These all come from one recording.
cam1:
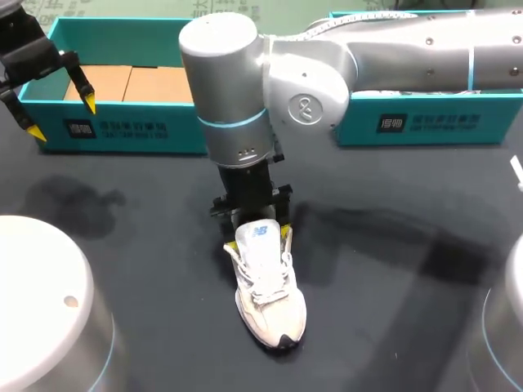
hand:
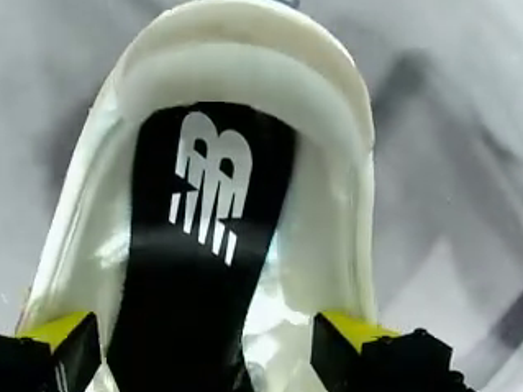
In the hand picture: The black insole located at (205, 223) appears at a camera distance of 0.133 m.
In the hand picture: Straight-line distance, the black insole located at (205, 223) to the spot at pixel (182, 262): 0.018 m.
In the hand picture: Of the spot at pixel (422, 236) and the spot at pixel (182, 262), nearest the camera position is the spot at pixel (182, 262).
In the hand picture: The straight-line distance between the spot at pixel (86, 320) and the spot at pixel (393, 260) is 0.184 m.
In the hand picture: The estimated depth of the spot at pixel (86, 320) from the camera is 0.089 m.
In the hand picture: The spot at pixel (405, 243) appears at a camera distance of 0.211 m.
